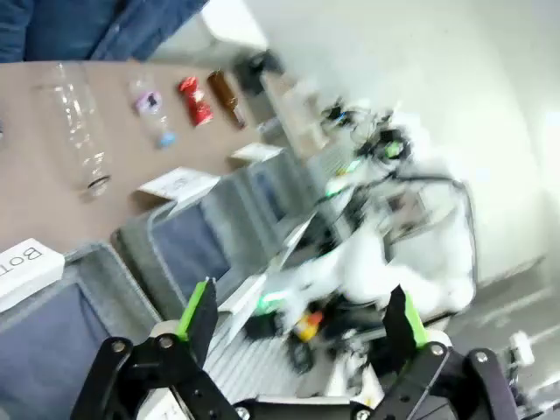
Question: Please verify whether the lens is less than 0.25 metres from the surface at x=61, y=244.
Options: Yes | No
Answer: No

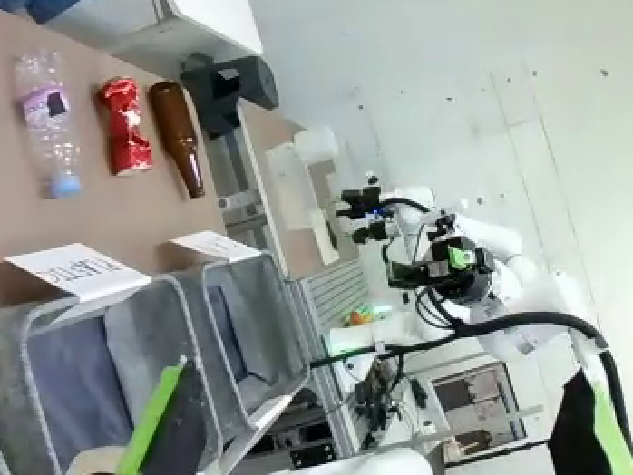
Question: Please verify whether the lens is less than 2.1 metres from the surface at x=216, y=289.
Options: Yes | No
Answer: Yes

